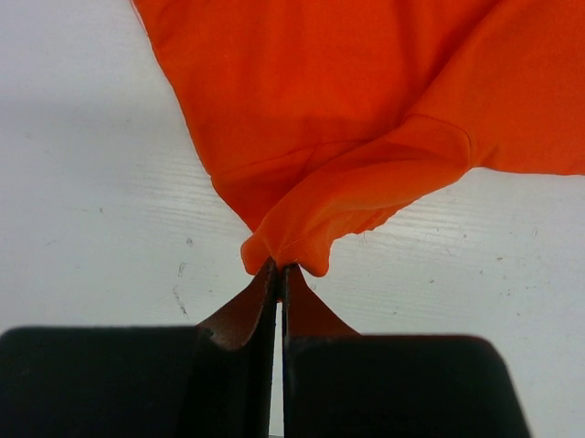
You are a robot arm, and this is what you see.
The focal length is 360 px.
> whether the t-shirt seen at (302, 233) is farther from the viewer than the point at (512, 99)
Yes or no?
No.
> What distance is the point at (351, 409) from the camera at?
3.0 centimetres or so.
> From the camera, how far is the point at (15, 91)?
I'd estimate 21.2 centimetres.
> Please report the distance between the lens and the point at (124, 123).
21.9 centimetres, roughly.
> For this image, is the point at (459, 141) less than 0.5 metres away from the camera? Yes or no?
Yes.
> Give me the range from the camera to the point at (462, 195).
Depth: 23.8 centimetres.
